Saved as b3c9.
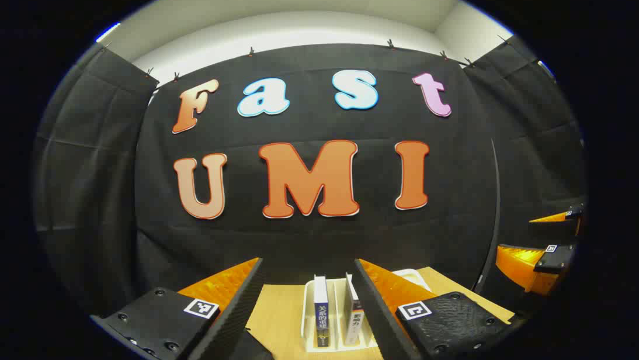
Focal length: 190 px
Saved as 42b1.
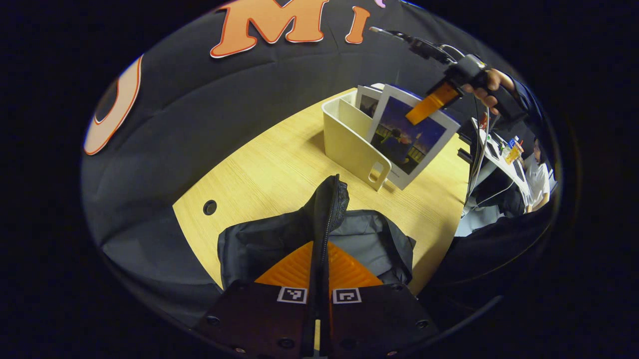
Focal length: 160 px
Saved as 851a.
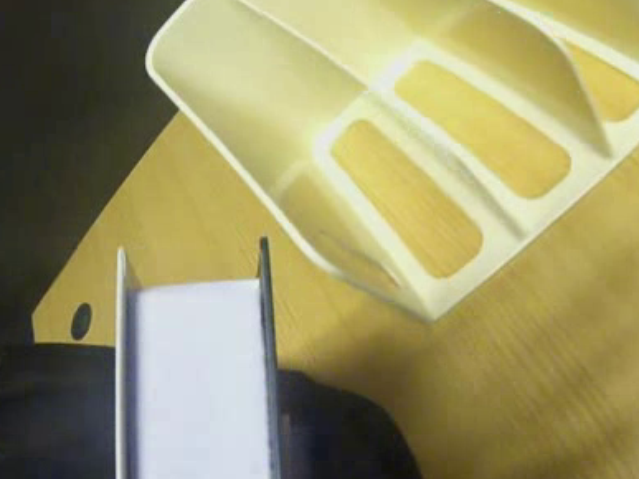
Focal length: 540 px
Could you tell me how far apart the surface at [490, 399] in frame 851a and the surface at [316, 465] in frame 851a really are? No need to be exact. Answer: 114 millimetres
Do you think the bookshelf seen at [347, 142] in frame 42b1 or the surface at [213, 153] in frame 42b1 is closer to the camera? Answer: the bookshelf seen at [347, 142] in frame 42b1
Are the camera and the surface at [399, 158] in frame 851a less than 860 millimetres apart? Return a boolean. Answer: true
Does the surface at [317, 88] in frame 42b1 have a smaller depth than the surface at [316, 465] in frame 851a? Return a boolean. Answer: false
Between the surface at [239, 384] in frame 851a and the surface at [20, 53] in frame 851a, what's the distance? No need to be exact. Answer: 528 millimetres
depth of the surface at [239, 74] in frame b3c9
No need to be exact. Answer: 735 millimetres
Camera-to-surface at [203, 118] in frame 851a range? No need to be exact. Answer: 315 millimetres
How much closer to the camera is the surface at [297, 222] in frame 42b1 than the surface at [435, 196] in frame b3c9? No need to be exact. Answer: 314 millimetres
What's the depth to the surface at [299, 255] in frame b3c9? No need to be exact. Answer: 712 millimetres
